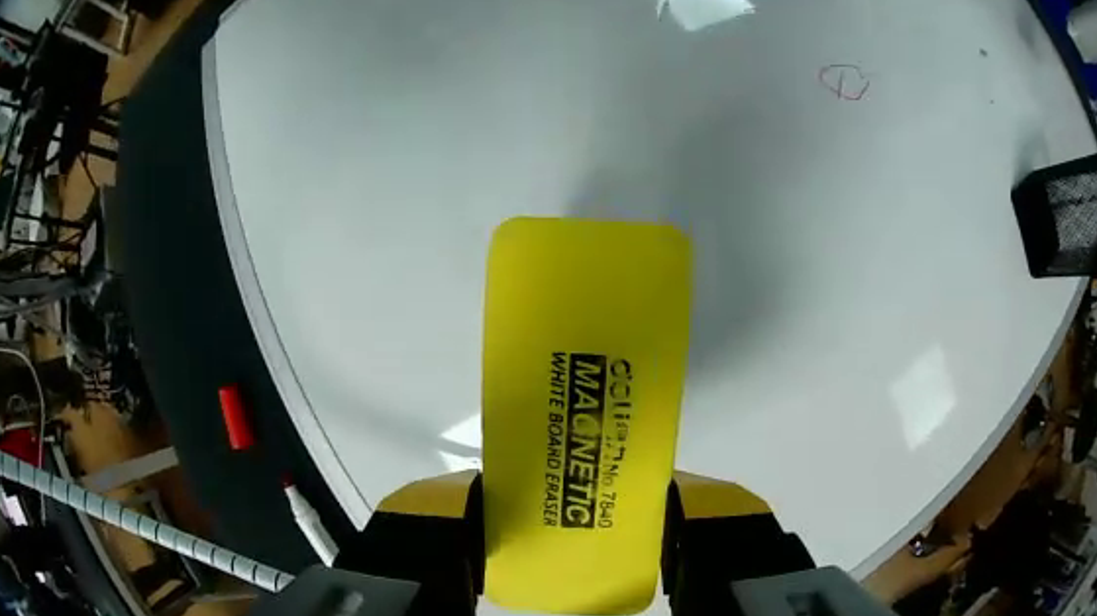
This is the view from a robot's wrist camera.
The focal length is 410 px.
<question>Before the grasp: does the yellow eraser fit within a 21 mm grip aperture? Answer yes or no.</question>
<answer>No.</answer>
